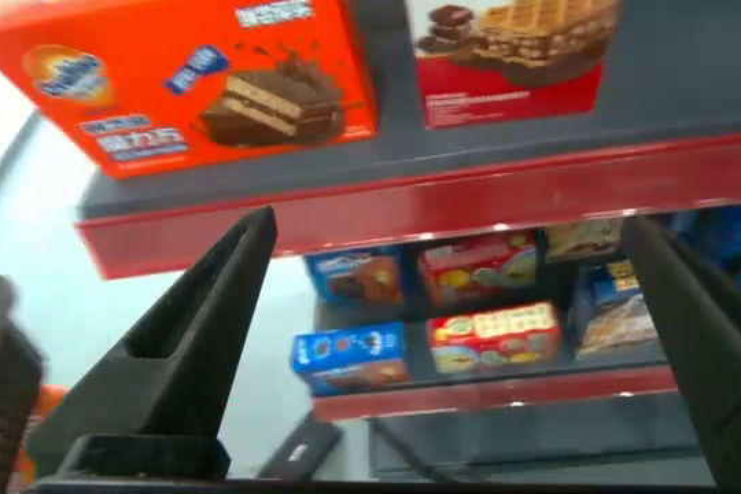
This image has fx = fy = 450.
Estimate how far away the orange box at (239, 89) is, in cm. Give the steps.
Real span ≈ 17.3 cm
Edge pixels: (19, 89), (371, 89)
Apparent span = 371 − 19 = 352 px
Distance = focal length × real span ÷ apparent span = 450 × 17.3 ÷ 352 = 22.1 cm
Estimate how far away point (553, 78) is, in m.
0.230
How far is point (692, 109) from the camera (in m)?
0.241
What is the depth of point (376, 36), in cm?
31.1
